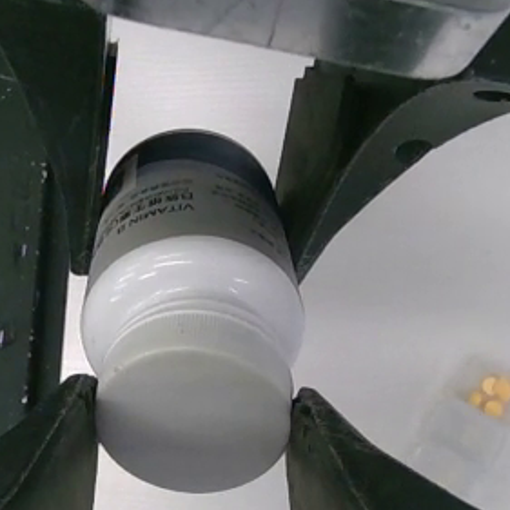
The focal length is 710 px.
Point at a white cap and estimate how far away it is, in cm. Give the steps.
Pixel: (193, 414)
Endpoints: (97, 402), (289, 402)
Size in the image = 289 - 97 = 192 px
Physical size: about 3.7 cm
Depth = focal length * physical size / size in the image = 710 * 3.7 / 192 = 13.7 cm
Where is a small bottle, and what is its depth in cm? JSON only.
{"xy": [193, 313], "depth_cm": 13.7}
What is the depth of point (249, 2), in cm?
6.4
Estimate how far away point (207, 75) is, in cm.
43.7
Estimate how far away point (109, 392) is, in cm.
13.4
